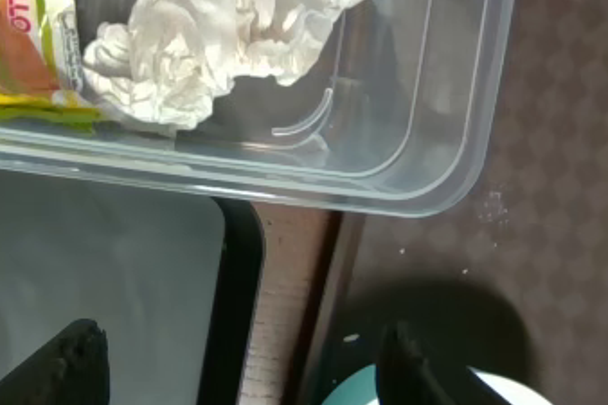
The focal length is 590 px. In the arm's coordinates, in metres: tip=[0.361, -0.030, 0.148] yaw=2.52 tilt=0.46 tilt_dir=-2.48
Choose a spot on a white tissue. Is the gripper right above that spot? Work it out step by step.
White tissue: at (225, 24)
Going straight down, the gripper lands at: (187, 217)
Gap right in the image ≈ 0.009 m
Gap up in the image ≈ 0.073 m
Image right, in the arm's axes = (cos(yaw), sin(yaw)) = (cos(2.52), sin(2.52)) = (-0.813, 0.582)
Image up, in the arm's axes = (-sin(yaw), cos(yaw)) = (-0.582, -0.813)
Move = gap right × image right + gap up × image up = 0.009 × (-0.813, 0.582) + 0.073 × (-0.582, -0.813) = (-0.050, -0.054) m
Goal = tip + move = (0.361, -0.030) + (-0.050, -0.054) = (0.311, -0.084) m
Distance to move = √((-0.050)² + (-0.054)²) = 0.074 m
Lined up (within 0.02 m)? 0.074 ≥ 0.02, so no
